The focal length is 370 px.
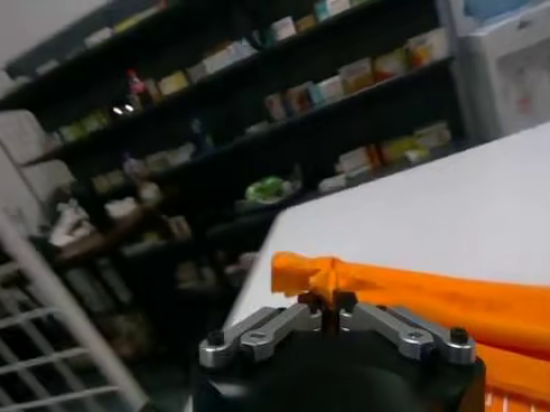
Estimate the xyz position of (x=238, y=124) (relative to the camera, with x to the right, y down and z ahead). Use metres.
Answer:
(-0.190, -0.430, 1.984)

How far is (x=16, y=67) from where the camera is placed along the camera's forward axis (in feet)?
7.064

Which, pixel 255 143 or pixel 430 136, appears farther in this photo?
pixel 255 143

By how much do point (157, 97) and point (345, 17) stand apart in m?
0.965

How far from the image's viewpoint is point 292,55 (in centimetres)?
178.2

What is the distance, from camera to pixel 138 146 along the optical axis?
214.3 centimetres

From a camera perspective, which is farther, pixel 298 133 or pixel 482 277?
pixel 298 133

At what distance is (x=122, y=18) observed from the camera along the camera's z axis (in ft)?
6.249

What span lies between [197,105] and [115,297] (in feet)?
3.638

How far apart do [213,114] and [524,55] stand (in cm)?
143.0

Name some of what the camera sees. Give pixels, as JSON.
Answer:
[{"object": "cloth", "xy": [322, 274]}]

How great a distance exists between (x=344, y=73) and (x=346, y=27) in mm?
223

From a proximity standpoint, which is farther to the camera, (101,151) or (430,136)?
(101,151)

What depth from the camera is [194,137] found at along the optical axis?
1.858 meters

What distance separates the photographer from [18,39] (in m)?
2.145

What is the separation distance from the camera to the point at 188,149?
6.404 ft

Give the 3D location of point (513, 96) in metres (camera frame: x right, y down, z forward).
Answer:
(0.910, -0.416, 1.320)

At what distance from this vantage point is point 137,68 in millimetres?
1985
